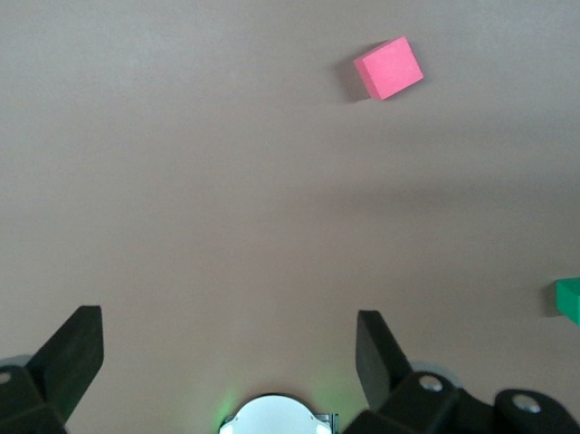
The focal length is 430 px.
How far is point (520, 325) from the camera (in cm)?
67.9
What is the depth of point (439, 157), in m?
0.626
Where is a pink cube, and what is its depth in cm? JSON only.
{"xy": [389, 68], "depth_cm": 54.5}
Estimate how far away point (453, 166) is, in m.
0.628
